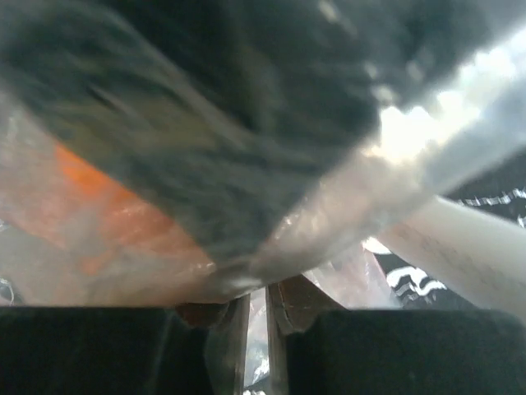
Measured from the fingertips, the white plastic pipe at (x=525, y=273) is 9.3 centimetres away.
